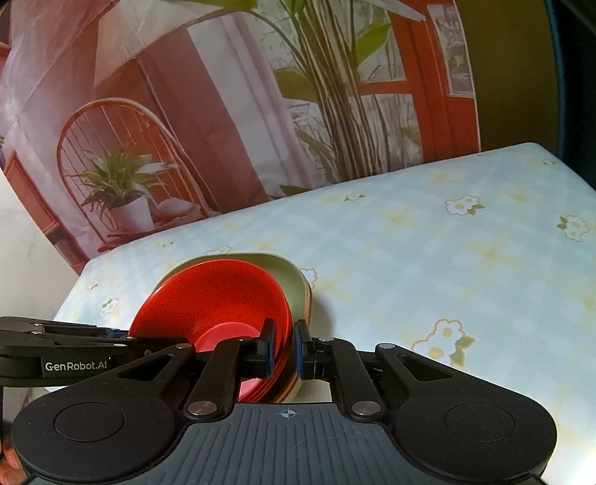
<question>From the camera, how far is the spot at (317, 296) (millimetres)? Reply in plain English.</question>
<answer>Depth: 242 mm.</answer>
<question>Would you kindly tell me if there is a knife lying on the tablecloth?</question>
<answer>No, there is no knife visible on the tablecloth.</answer>
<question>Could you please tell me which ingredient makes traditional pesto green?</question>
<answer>Fresh basil</answer>
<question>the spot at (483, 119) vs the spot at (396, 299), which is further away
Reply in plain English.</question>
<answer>That would be the spot at (483, 119).</answer>
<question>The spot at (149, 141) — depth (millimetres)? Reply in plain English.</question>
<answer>It's 435 mm away.</answer>
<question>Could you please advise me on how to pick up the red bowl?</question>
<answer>Grip it gently by the rim</answer>
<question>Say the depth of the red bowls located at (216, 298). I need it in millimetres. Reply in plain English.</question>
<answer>That's 204 mm.</answer>
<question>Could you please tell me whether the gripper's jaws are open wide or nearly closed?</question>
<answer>Nearly closed</answer>
